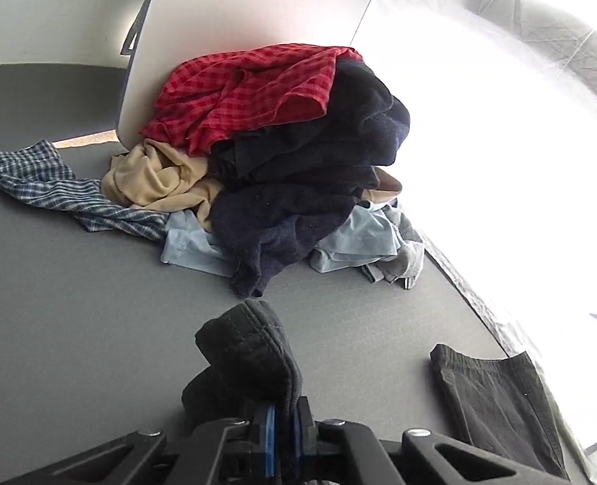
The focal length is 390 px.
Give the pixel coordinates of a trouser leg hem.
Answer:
(250, 355)

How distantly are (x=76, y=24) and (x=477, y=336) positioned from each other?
75.2cm

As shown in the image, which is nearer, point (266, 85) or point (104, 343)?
point (104, 343)

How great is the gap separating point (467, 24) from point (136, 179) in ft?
2.023

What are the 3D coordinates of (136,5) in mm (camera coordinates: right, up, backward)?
(-209, 334, -431)

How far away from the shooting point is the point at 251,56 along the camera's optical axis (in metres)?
0.437

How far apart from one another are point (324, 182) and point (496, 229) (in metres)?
0.359

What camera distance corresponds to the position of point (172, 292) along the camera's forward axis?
356mm

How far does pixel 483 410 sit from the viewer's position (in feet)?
1.432

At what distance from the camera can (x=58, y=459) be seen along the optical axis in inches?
7.69

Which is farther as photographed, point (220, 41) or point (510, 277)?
point (510, 277)

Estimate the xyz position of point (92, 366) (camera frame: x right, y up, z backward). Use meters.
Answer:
(-0.159, -0.090, -0.261)

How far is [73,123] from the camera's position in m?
0.472

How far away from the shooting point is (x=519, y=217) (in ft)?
1.956

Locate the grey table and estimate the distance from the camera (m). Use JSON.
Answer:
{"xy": [23, 298], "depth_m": 0.270}

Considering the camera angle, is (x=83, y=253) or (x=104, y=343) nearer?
(x=104, y=343)

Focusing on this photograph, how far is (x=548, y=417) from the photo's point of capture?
48.1 centimetres

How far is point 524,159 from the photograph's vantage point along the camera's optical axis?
1.882ft

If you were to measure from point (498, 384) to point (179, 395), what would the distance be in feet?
1.495
